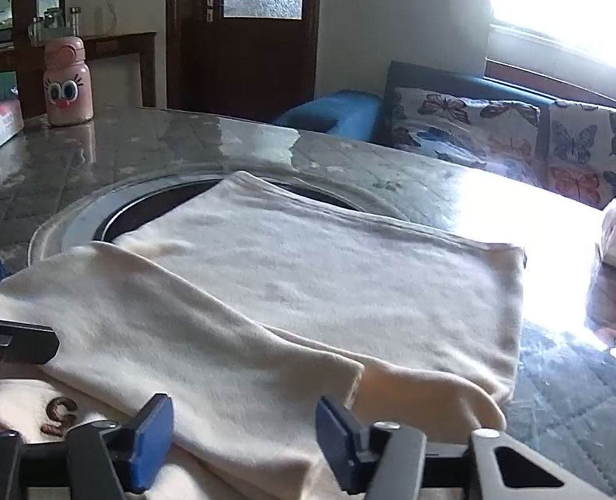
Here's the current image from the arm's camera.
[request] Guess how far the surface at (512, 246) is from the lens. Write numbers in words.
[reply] thirty-five centimetres
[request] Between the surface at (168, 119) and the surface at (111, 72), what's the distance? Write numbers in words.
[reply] one hundred ninety-six centimetres
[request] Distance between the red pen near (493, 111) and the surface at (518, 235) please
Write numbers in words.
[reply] no red pen in this image
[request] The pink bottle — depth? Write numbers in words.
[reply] sixty-four centimetres
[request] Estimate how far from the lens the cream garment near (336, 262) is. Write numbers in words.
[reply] thirty-three centimetres
